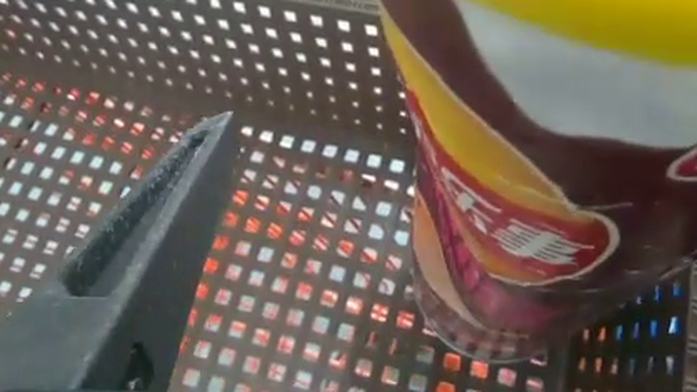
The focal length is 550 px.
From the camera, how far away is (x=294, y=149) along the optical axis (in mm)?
274

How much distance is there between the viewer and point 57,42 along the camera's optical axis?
29.5cm

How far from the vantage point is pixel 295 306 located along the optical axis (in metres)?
0.248

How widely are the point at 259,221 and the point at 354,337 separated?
0.236 feet

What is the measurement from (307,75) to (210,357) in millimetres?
131

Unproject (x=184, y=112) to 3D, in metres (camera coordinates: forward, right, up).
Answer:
(0.297, -0.086, 0.045)

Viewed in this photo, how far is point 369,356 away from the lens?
0.234m

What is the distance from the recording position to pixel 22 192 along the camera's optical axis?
0.297 meters

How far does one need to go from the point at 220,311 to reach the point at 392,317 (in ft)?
0.255

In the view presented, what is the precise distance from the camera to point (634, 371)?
0.536 ft

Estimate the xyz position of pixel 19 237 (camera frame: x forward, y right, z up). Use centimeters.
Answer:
(28.7, -16.2, -2.0)

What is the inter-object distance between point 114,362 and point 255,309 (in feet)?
0.572

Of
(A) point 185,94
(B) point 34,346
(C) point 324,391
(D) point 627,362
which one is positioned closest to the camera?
(B) point 34,346

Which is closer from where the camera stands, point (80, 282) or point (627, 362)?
point (80, 282)

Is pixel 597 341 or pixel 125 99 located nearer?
pixel 597 341

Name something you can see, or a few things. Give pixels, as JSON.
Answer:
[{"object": "can", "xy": [539, 197]}]

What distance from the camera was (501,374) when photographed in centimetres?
21.9

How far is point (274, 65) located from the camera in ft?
0.819
